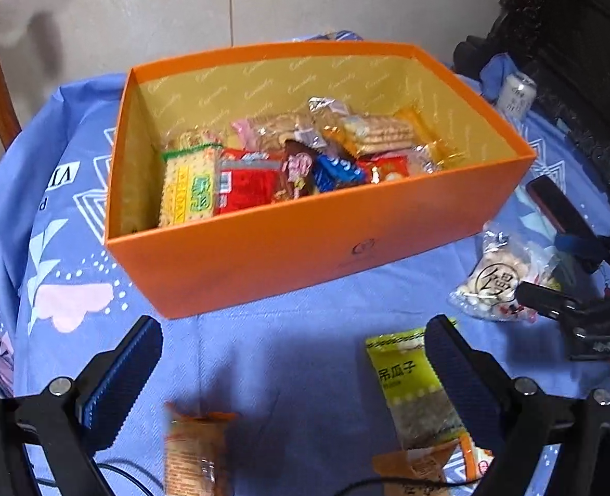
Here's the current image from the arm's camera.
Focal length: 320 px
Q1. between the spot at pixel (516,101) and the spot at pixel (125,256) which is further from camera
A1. The spot at pixel (516,101).

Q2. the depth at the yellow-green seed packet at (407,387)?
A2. 21.1 centimeters.

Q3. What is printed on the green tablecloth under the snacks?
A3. The cloth is actually blue, and it has white and pink shapes printed on it.

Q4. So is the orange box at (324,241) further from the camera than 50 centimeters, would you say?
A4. No.

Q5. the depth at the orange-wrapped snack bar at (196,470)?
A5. 16.3 centimeters.

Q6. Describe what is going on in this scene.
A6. An open container filled with assorted wrapped snacks sits on a covered surface, with a few more packets lying loose around it. Black robot grippers reach in from the lower left and lower right, and another dark mechanical part is visible at the right edge. A can stands in the back near a tiled wall.

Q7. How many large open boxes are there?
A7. There is one large open box.

